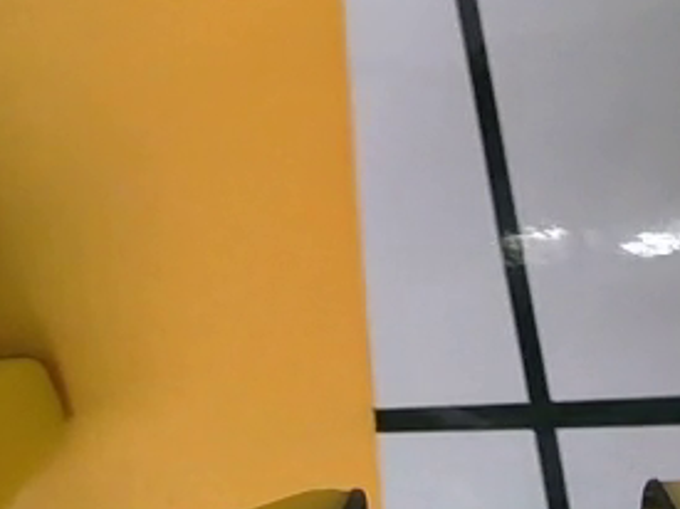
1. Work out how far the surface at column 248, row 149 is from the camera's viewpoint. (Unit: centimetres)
17
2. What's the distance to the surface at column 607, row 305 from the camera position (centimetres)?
13
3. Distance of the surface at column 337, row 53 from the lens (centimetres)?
16
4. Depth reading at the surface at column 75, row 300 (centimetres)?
20
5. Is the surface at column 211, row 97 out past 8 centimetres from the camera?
yes
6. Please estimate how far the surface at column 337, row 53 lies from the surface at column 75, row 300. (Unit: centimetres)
8
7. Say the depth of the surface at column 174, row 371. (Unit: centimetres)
19
